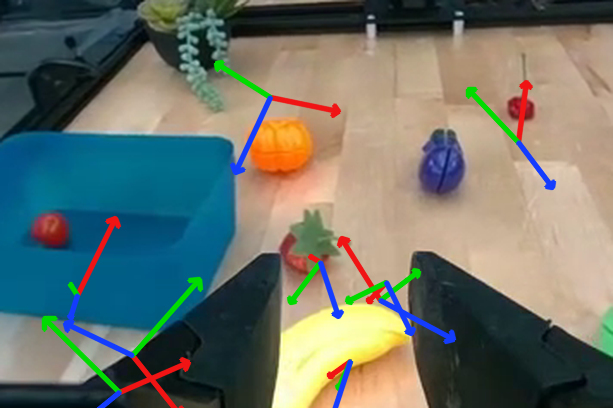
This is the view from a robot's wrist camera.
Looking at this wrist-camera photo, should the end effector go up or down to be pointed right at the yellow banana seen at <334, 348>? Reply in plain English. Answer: In image space, the end effector points at the yellow banana seen at <334, 348> after moving down.
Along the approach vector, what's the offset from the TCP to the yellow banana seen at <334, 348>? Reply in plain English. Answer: For the fingertips to be even with the yellow banana seen at <334, 348>, the arm must advance 13.6 centimeters.
